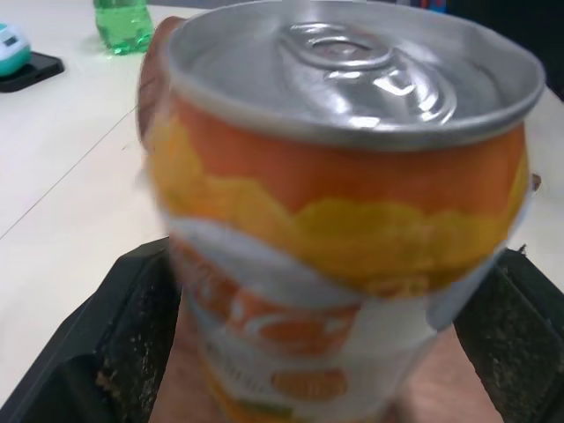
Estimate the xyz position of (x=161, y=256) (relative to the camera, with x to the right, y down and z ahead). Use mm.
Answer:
(-26, 9, 76)

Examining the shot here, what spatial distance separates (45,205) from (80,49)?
0.950ft

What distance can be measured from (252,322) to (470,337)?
5.2 centimetres

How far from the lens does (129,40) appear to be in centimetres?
39.8

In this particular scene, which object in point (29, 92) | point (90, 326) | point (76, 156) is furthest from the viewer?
point (29, 92)

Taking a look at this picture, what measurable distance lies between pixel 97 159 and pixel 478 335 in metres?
0.257

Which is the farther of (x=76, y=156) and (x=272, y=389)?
(x=76, y=156)

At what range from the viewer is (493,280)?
2.79 inches

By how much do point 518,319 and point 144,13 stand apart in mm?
457

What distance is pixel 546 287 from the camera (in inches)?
2.58

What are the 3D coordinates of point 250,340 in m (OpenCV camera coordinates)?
(-0.005, 0.022, 0.060)

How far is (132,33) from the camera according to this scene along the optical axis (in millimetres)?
395

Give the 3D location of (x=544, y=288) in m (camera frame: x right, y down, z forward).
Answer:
(0.050, 0.014, 0.065)

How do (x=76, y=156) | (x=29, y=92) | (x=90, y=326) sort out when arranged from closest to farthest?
(x=90, y=326) → (x=76, y=156) → (x=29, y=92)

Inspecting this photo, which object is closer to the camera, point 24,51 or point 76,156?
point 76,156

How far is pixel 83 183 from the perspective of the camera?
0.758ft

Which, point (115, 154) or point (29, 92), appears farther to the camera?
point (29, 92)

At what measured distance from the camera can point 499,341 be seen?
2.72 inches

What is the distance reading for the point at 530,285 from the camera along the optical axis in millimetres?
66

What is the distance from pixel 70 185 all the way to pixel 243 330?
219 millimetres

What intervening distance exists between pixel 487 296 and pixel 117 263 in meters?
0.078

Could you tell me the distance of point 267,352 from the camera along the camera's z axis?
0.195 ft

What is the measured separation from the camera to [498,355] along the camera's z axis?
6.9cm
